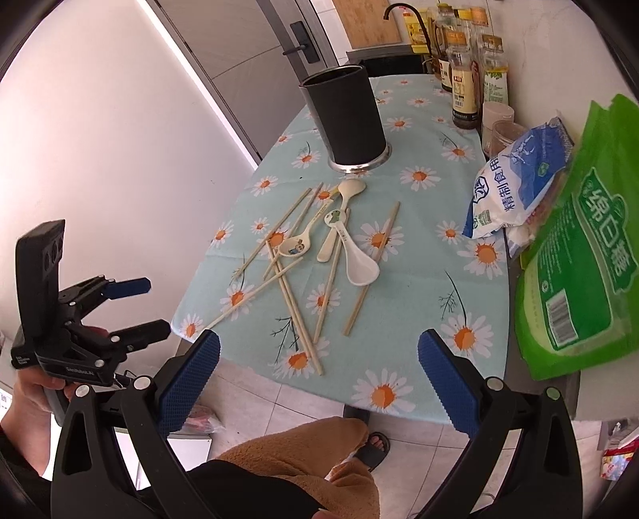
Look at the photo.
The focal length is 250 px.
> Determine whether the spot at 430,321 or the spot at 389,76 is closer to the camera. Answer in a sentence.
The spot at 430,321 is closest.
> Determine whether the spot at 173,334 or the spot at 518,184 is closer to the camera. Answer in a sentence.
The spot at 518,184 is closest.
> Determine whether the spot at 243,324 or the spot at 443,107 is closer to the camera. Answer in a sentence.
The spot at 243,324 is closest.
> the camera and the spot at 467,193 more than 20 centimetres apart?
yes
